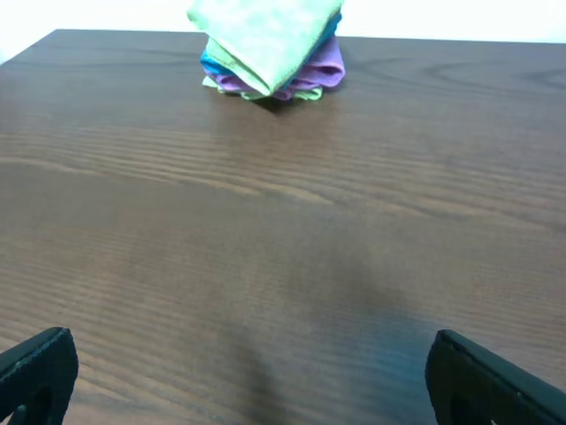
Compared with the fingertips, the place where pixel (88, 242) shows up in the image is higher.
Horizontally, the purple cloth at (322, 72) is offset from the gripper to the right.
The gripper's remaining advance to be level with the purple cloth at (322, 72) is 37.5 centimeters.
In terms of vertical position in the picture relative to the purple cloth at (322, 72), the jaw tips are further down.
